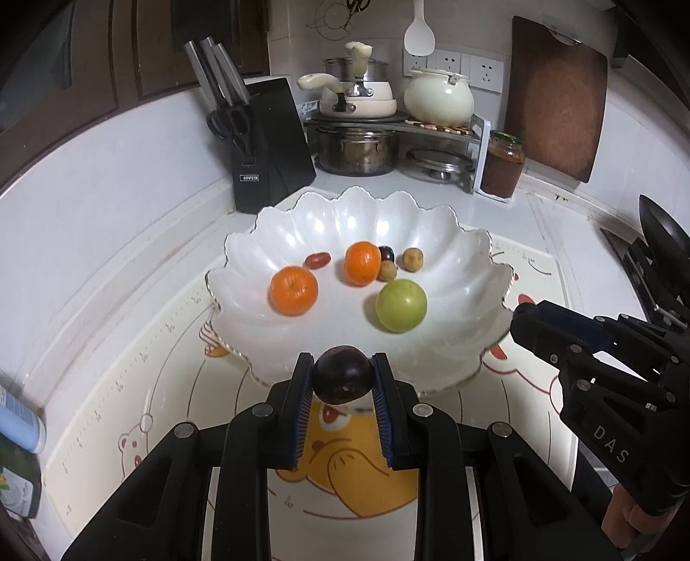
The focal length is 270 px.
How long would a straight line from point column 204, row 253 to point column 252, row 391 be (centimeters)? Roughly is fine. Approximately 25 centimeters.
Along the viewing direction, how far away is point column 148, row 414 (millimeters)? The camera is 188 millimeters from point column 148, row 414.
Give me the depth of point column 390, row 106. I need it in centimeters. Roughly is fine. 46 centimeters, roughly.
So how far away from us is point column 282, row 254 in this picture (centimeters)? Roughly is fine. Roughly 31 centimeters from the viewpoint.
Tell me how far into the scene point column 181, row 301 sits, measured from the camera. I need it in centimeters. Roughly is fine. About 29 centimeters.
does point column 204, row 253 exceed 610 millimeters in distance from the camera no
